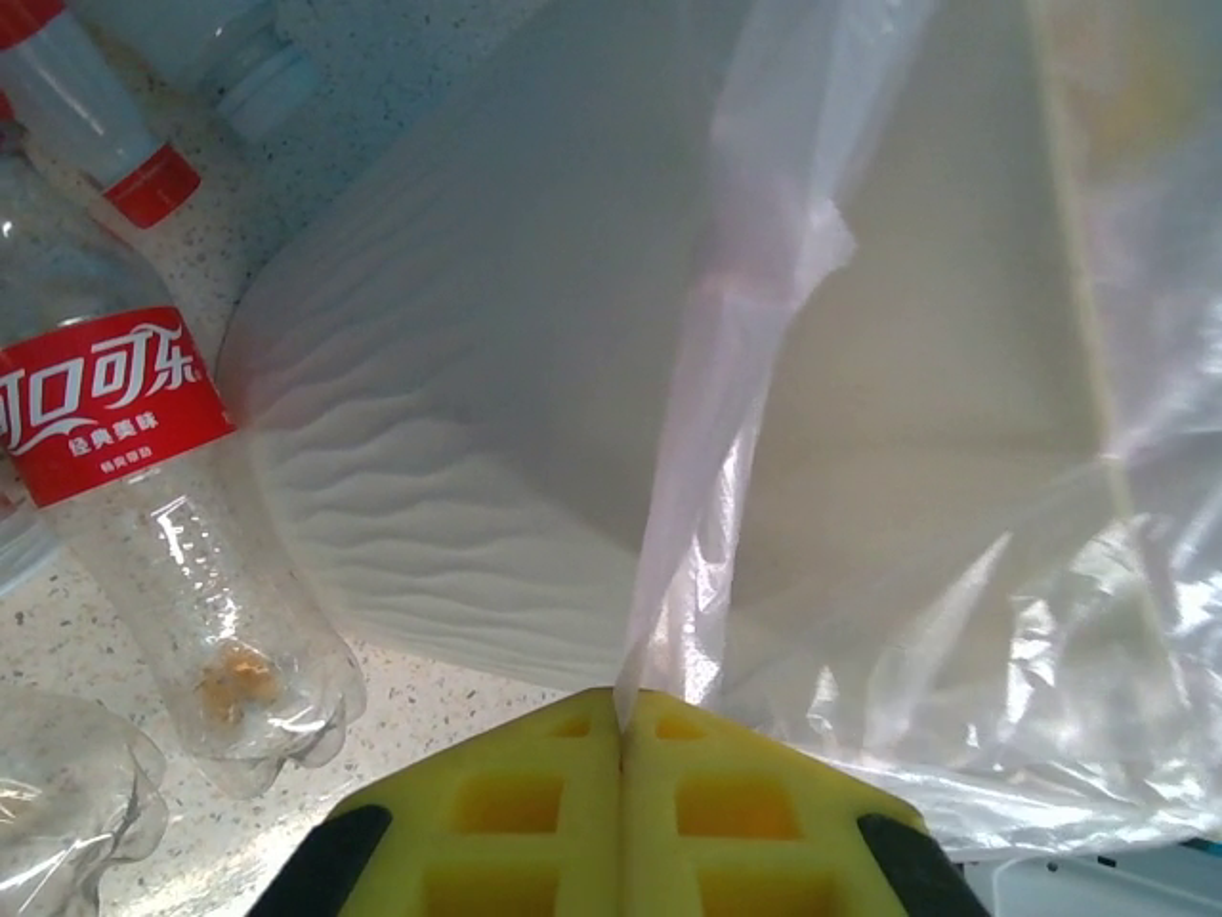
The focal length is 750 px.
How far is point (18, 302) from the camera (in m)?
0.21
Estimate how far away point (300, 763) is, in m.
0.28
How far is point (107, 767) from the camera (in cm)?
25.4
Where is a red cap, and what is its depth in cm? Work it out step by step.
Location: (163, 182)
Edge pixels: (123, 214), (188, 162)
Span in pixels = √((188 − 123)² + (214 − 162)²) = 83 px
Physical span ≈ 3.0 cm
Distance from the camera = focal length × physical span / span in pixels = 750 × 3.0 / 83 = 27.1 cm
